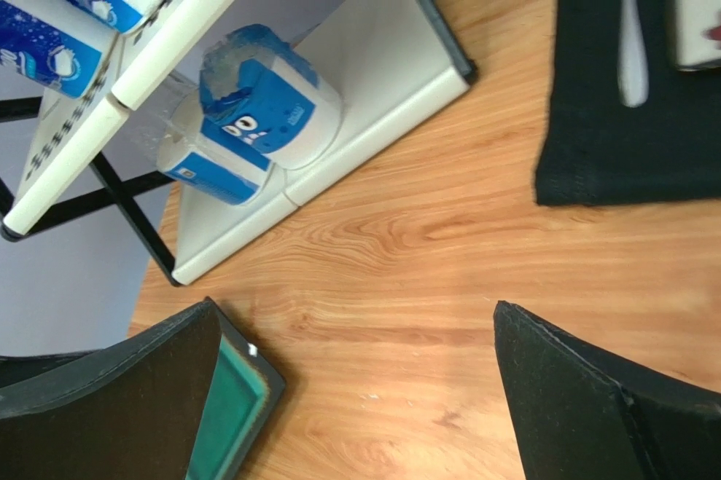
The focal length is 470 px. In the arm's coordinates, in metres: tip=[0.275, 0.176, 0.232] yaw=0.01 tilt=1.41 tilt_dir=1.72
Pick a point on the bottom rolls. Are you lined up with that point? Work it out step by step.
Bottom rolls: pixel (273, 99)
Spot straight below the gripper: (576, 407)
Gap right in the image ~ -0.188 m
Gap up in the image ~ 0.299 m
Image right, in the arm's axes = (cos(yaw), sin(yaw)) = (cos(0.01), sin(0.01)) = (1.000, 0.010)
Image up, in the arm's axes = (-sin(yaw), cos(yaw)) = (-0.010, 1.000)
Move = gap right * image right + gap up * image up = -0.188 * (1.000, 0.010) + 0.299 * (-0.010, 1.000) = (-0.191, 0.297) m
New position = tip + move = (0.275, 0.176) + (-0.191, 0.297) = (0.084, 0.473) m
Distance to move = sqrt((-0.191)**2 + 0.297**2) = 0.353 m
Lined up (within 0.02 m)? 0.353 >= 0.02, so no
